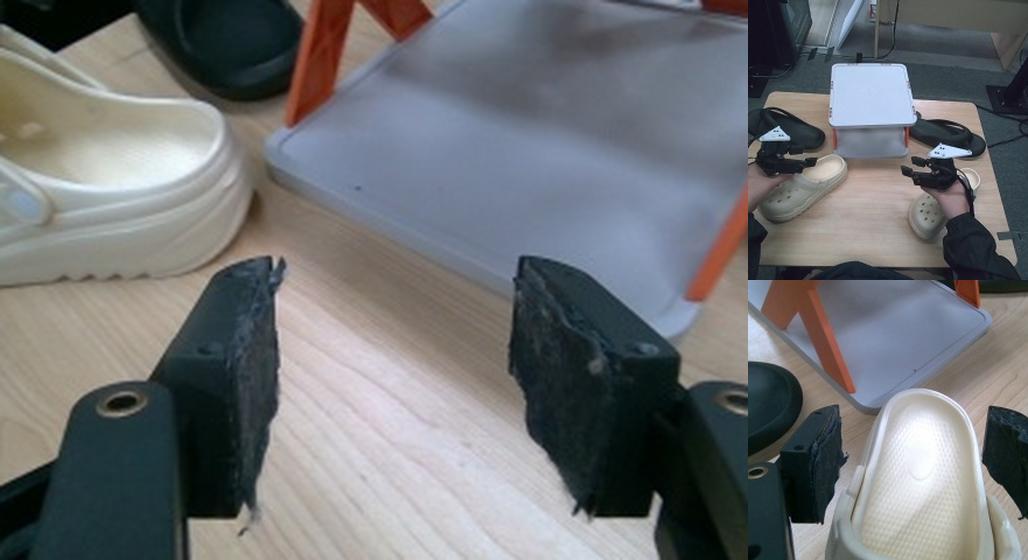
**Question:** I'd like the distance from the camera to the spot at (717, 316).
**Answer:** 24.3 cm

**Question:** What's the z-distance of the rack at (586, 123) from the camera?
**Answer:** 31.6 cm

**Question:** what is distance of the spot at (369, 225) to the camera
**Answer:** 30.0 cm

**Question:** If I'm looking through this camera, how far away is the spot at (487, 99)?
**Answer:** 34.3 cm

